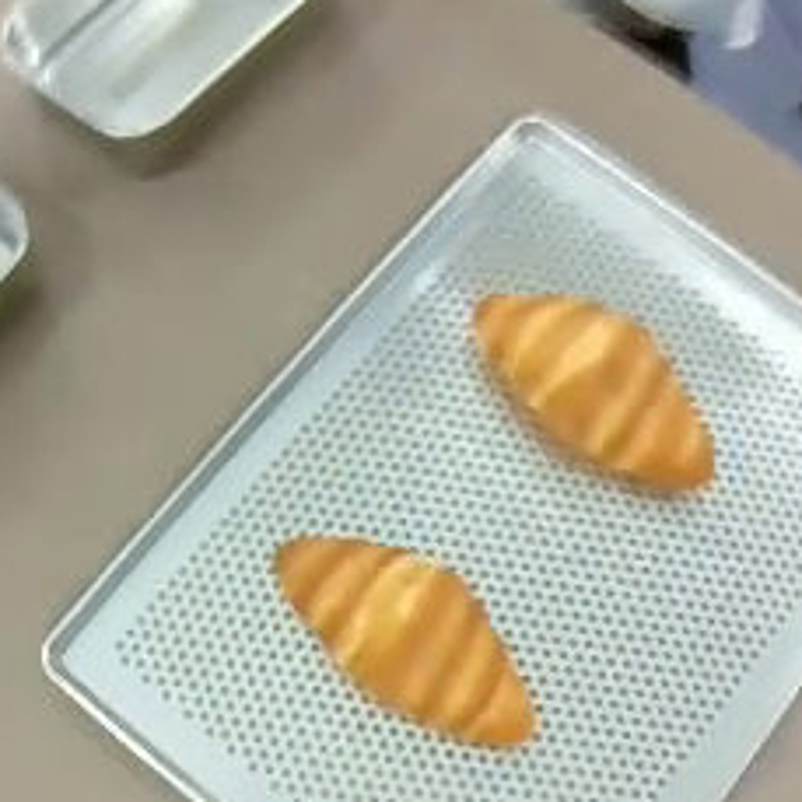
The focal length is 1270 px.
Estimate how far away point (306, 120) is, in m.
0.70
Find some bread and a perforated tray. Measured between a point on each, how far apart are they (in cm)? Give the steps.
Bread: pixel (404, 625), depth ≈ 57.7 cm
Perforated tray: pixel (663, 625), depth ≈ 62.6 cm
Difference across the image ≈ 13.1 cm
Depth difference = 62.6 - 57.7 = 4.9 cm
Distance = √(difference across the image² + depth difference²) = √(13.1² + 4.9²) = 14.0 cm
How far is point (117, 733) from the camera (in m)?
0.60
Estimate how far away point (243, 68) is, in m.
0.67
